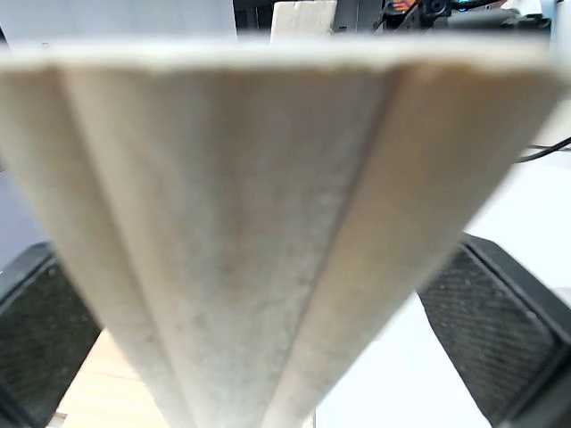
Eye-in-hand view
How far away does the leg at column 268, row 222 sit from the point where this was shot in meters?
0.063m
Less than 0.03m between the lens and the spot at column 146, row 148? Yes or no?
No
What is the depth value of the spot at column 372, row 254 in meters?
0.077m
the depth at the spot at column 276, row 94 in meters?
0.063m
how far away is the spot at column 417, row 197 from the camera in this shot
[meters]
0.066m
